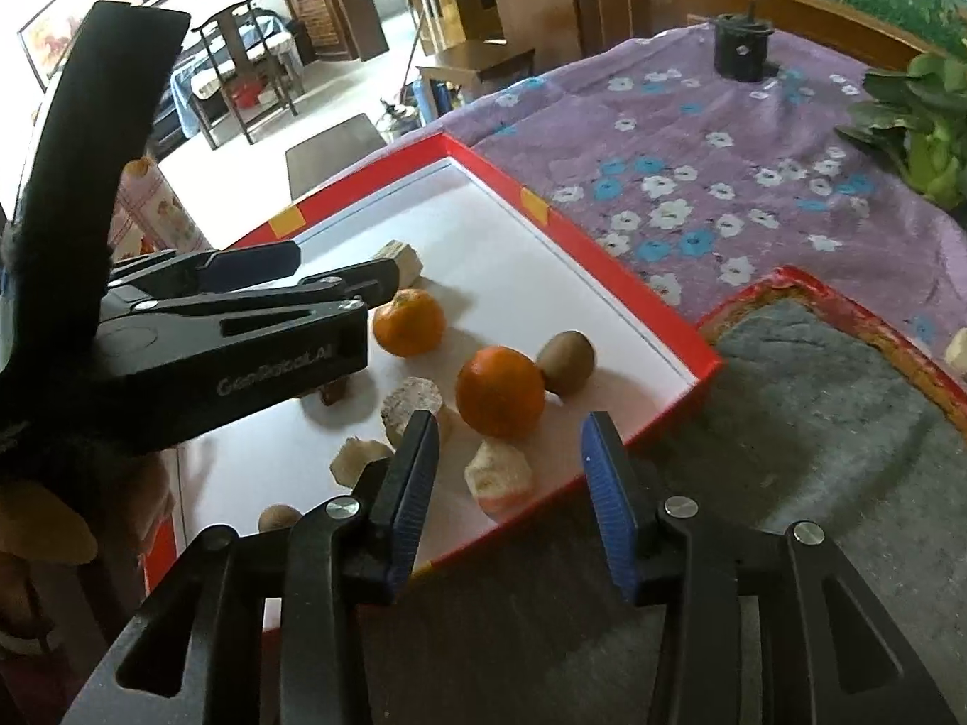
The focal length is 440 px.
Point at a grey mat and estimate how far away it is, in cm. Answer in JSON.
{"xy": [818, 413], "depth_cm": 15.1}
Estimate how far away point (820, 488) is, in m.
0.131
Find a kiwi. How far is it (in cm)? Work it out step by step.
Pixel: (568, 361)
Edge pixels: (545, 342), (587, 384)
Apparent size = √((587 − 545)² + (384 − 342)²) = 59 px
Real size ≈ 2.3 cm
Distance = focal length × real size / apparent size = 440 × 2.3 / 59 = 17.2 cm
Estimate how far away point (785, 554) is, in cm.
6.0
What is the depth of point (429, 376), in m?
0.198
